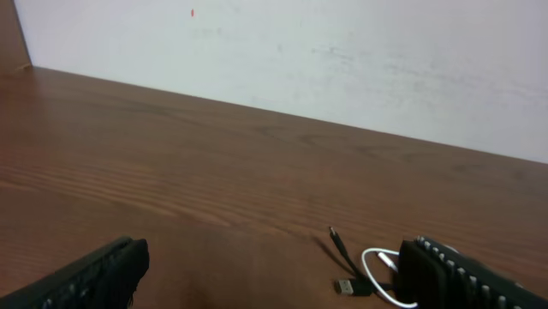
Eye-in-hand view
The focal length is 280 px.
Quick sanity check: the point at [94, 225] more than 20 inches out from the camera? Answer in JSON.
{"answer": false}
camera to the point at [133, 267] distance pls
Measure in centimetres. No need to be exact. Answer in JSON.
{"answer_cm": 8}
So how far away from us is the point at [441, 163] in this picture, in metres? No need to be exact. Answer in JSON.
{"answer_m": 0.55}
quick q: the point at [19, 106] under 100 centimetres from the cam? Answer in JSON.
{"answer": true}
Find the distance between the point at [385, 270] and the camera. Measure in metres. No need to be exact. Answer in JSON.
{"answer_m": 0.30}
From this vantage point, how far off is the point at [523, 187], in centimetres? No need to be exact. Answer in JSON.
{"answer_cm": 52}
